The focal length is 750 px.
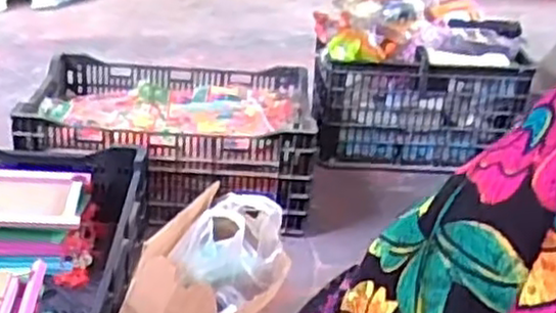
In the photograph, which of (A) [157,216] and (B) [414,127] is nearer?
(A) [157,216]

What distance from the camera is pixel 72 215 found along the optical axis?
1.301 m

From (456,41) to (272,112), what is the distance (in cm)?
47.5

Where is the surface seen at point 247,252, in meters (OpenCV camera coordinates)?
(-0.050, 0.155, 1.198)

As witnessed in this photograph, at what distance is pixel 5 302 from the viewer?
99.6cm

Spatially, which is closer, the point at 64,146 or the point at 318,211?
the point at 64,146

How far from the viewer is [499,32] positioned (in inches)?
72.81

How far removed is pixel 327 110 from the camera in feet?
5.998

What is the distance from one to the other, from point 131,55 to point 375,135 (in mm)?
1324

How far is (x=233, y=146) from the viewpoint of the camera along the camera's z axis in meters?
1.476

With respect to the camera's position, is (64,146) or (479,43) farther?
(479,43)

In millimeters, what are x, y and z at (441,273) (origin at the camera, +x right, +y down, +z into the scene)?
(47, 34, 218)

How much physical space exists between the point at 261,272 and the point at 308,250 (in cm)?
38.8

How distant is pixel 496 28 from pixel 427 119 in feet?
0.865

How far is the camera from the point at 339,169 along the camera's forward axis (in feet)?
6.192

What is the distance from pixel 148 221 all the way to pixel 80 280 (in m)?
0.235

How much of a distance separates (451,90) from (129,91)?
0.762 metres

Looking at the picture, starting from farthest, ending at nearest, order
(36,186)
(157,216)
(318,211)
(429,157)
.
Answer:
(429,157) → (318,211) → (157,216) → (36,186)

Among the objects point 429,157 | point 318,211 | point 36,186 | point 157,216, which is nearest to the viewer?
point 36,186

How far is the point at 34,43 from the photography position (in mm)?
2793

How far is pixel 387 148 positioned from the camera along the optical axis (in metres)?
1.889

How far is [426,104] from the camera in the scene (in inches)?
72.27

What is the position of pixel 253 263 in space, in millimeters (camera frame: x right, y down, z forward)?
(-37, 163, 1129)
